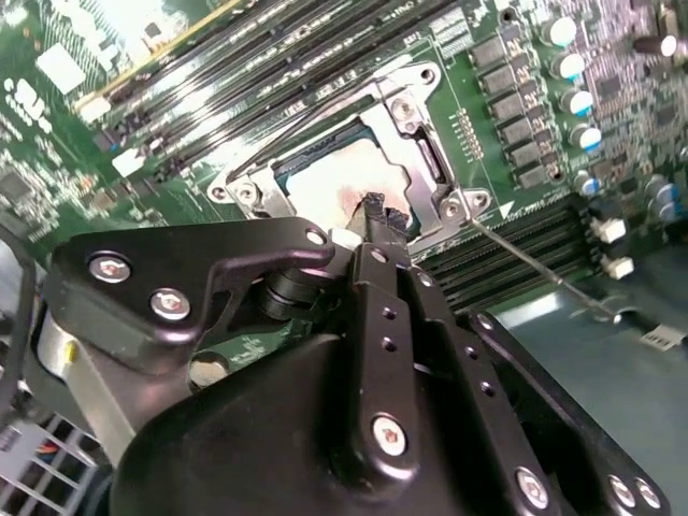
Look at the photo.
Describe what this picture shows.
A black robotic hand with metal screws reaches over a green computer motherboard, with its fingertips at a processor socket in a metal frame.
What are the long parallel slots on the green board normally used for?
Holding memory modules
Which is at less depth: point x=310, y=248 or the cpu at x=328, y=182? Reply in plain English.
Point x=310, y=248 is in front.
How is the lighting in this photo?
It is bright, with glare washing out parts of the circuit board.
